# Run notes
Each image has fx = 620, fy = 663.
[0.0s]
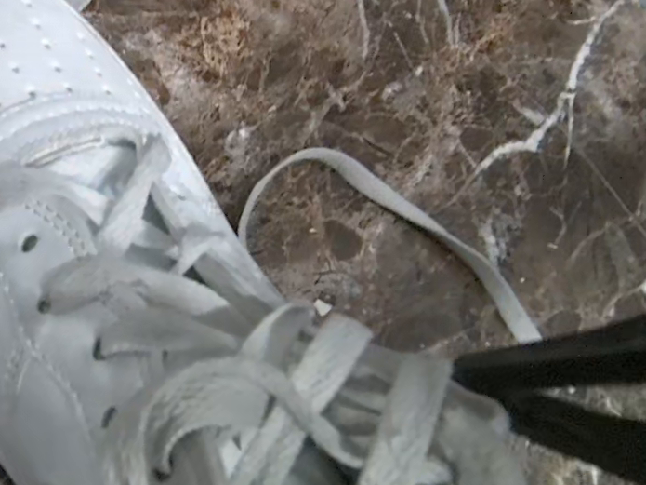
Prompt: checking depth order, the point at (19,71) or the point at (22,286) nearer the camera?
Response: point at (22,286)

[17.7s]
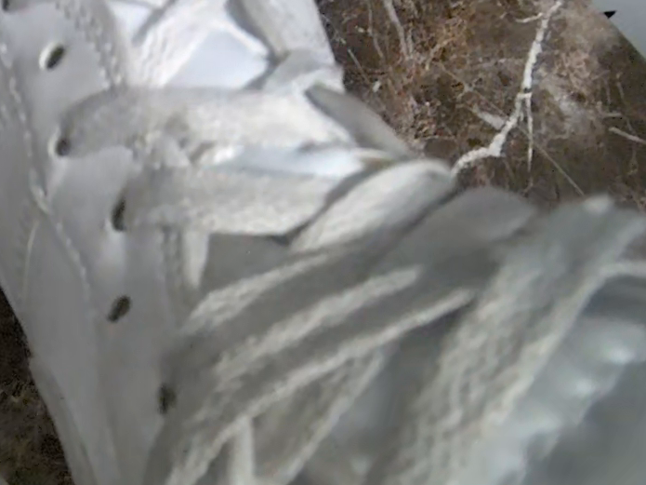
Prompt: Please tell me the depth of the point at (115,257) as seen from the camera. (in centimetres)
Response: 8.1

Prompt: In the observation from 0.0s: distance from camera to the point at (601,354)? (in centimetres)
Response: 14.7

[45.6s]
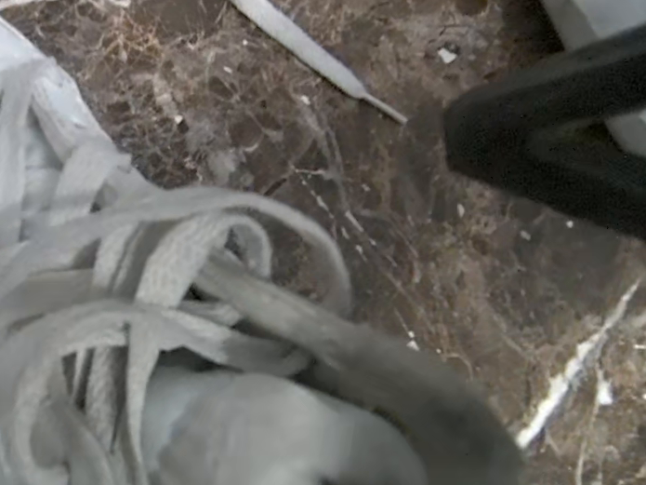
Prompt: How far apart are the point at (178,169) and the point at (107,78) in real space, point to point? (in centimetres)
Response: 3.9

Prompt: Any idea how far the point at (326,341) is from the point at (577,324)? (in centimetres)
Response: 19.1

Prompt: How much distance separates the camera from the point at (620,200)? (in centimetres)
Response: 12.2

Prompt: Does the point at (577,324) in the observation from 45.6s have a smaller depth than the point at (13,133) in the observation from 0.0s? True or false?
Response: False.

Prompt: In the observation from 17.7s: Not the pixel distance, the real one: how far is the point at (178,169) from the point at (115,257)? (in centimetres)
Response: 1.4

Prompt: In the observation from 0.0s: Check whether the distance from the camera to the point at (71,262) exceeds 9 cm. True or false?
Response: True.

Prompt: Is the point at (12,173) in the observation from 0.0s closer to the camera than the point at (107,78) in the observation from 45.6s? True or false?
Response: True.

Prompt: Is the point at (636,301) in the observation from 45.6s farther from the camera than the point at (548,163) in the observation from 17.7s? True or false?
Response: False.

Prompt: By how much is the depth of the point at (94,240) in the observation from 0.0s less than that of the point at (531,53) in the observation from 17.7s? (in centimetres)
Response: 24.6

